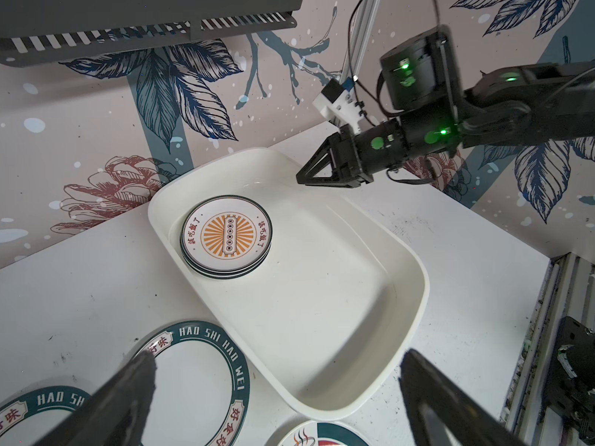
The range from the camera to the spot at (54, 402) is 30.6 cm.
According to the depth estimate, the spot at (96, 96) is 39.2 cm from the camera.
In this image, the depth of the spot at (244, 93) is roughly 61.2 cm.
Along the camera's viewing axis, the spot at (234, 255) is 47.8 cm out.
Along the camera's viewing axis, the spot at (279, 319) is 43.6 cm out.
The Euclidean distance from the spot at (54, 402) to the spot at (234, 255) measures 30.5 cm.
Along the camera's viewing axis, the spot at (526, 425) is 41.7 cm out.
